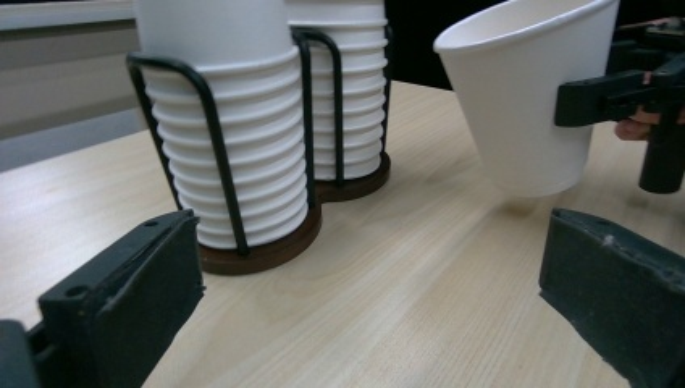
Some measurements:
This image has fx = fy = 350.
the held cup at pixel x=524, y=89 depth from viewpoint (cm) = 18.7
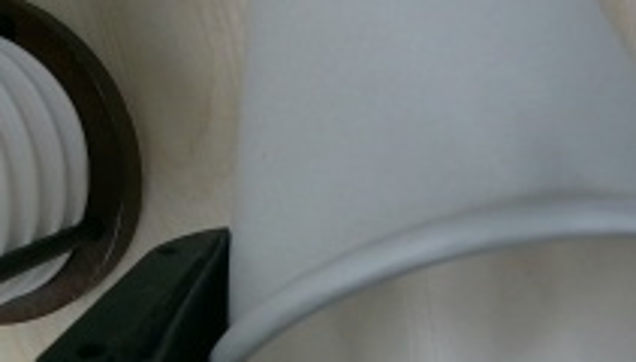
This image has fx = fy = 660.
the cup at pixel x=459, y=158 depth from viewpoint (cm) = 5.6
